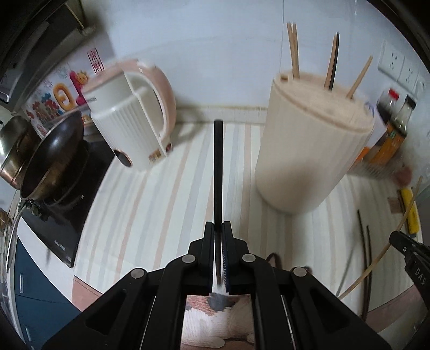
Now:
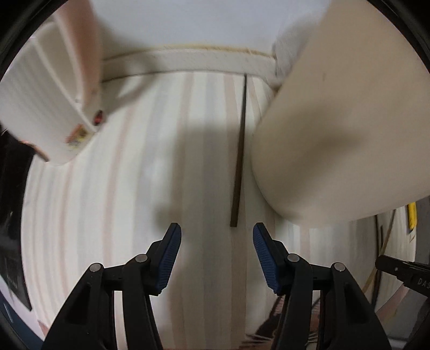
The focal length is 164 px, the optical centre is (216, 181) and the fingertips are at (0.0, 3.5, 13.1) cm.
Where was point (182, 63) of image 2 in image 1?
[219, 117]
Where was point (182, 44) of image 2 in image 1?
[218, 105]
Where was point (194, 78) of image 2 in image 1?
[226, 127]
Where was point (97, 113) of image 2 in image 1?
[168, 145]
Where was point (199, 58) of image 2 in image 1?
[229, 114]
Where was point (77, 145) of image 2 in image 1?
[154, 161]
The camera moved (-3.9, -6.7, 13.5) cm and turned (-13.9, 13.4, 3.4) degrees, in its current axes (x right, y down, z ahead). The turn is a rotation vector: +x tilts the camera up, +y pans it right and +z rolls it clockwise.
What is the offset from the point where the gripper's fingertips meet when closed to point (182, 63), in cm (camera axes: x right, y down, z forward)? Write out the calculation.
In image 1: (219, 117)
Lens distortion: too large to triangulate
Depth: about 20.7 cm
Right of the camera: about -5.4 cm
Down from the camera: about -18.8 cm
From the fingertips = (right, down, depth) - fingertips = (-5.4, -18.8, 20.7) - (0.0, 3.5, 13.1) = (-5.4, -22.3, 7.6) cm
Would the fingertips close on that exact spot? no
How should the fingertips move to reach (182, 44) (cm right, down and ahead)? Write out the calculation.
In image 1: (218, 105)
Lens distortion: too large to triangulate
Depth: about 18.0 cm
Right of the camera: about -5.1 cm
Down from the camera: about -20.7 cm
From the fingertips = (right, down, depth) - fingertips = (-5.1, -20.7, 18.0) - (0.0, 3.5, 13.1) = (-5.1, -24.2, 4.9) cm
Would the fingertips close on that exact spot? no
